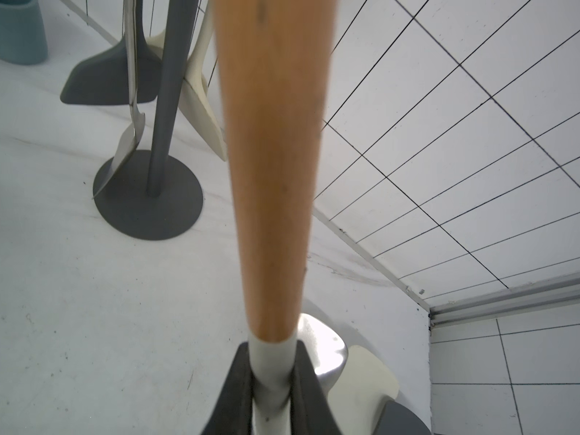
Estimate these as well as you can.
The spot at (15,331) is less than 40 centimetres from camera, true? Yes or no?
yes
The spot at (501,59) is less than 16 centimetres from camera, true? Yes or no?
no
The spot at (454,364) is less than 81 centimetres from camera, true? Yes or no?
yes
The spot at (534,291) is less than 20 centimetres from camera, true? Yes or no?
no
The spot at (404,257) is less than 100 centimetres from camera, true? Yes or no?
yes
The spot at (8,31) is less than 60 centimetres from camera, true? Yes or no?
yes
